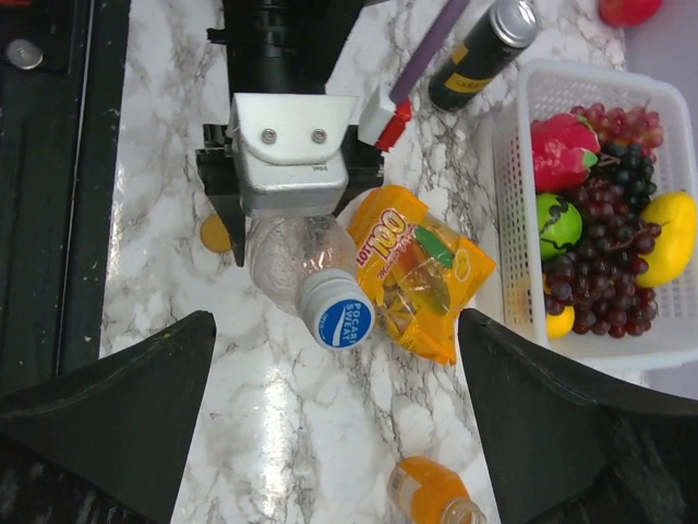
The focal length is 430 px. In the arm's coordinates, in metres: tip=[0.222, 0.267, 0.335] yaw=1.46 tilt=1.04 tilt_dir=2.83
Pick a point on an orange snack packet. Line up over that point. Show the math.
Orange snack packet: at (420, 268)
Spot straight below the gripper: (311, 321)
Offset right in the picture ≈ 0.165 m
Offset up in the picture ≈ 0.055 m
Picture right, in the arm's axes = (cos(yaw), sin(yaw)) = (cos(1.46), sin(1.46)) = (0.111, 0.994)
Picture up, in the arm's axes = (-sin(yaw), cos(yaw)) = (-0.994, 0.111)
Move = offset right · picture right + offset up · picture up = 0.165 · (0.111, 0.994) + 0.055 · (-0.994, 0.111) = (-0.036, 0.170) m
New position = tip + move = (0.222, 0.267) + (-0.036, 0.170) = (0.186, 0.437) m
Distance to move = √((-0.036)² + 0.170²) = 0.174 m
Lined up already (within 0.02 m)? 0.174 ≥ 0.02, so no
